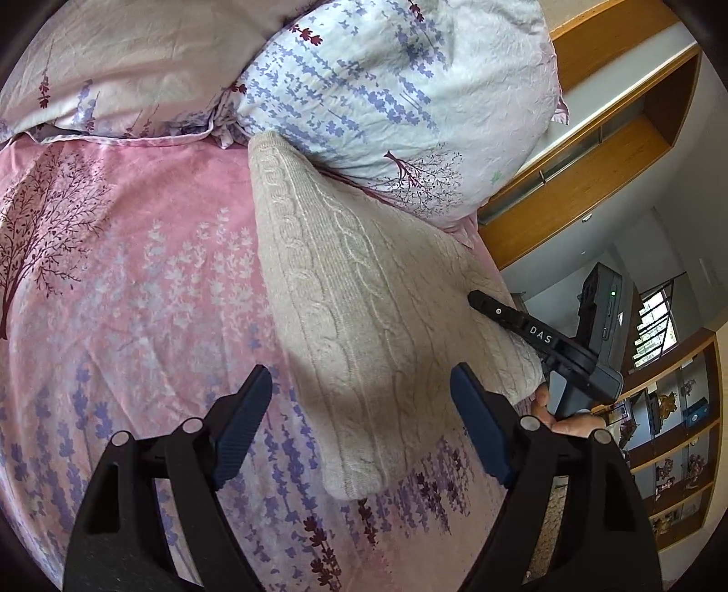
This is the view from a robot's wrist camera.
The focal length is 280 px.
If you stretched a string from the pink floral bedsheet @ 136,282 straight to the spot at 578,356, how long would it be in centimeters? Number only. 30.6
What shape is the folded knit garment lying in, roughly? A tapered wedge, narrower at the top
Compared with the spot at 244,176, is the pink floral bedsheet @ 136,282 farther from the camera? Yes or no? no
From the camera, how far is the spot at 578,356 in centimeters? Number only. 17.4
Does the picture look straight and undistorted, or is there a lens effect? Wide-angle fisheye distortion with dark corners
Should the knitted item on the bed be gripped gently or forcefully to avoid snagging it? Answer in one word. Gently
